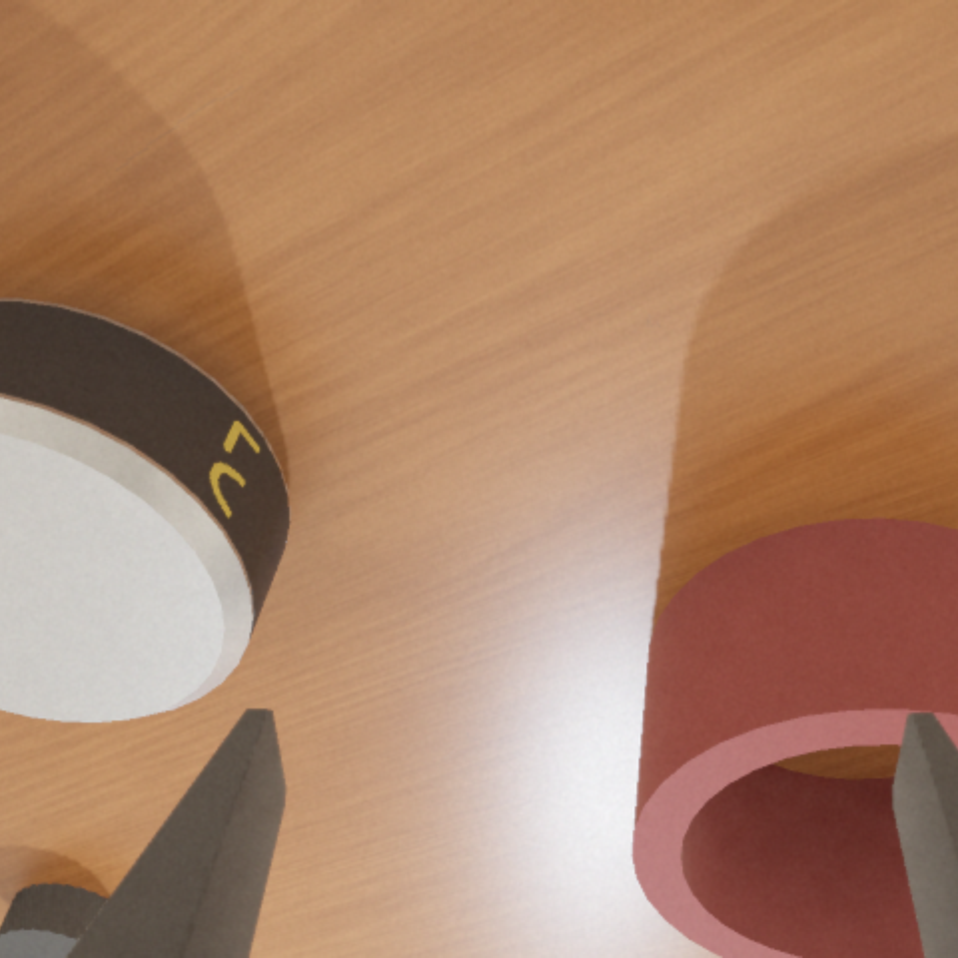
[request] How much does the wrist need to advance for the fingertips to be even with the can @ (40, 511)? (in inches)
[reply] Around 3.2 in
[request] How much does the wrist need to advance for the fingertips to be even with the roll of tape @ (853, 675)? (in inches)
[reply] Around 2.6 in
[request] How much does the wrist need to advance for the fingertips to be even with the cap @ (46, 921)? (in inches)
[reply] Around 5.2 in
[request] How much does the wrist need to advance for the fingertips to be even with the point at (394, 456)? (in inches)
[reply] Around 4.4 in
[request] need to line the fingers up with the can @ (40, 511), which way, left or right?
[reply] Left
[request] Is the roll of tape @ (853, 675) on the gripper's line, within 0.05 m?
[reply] No
